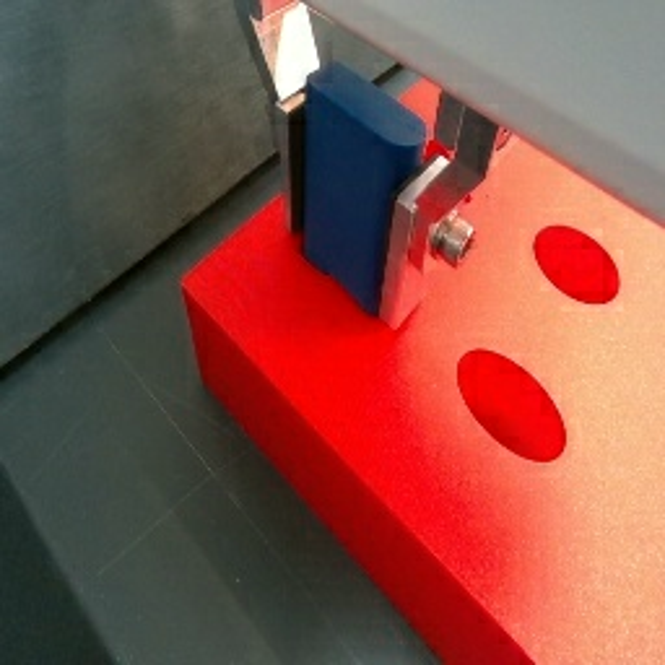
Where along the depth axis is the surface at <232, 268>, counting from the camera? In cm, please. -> That's 14.9 cm.
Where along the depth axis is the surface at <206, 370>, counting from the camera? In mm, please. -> Its depth is about 169 mm.
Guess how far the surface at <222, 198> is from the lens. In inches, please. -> About 9.6 in from the camera.
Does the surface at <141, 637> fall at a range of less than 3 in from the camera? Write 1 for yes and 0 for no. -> 0
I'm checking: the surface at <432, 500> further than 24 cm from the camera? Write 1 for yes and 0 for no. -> 0
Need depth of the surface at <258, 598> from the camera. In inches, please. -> Close to 5.6 in.
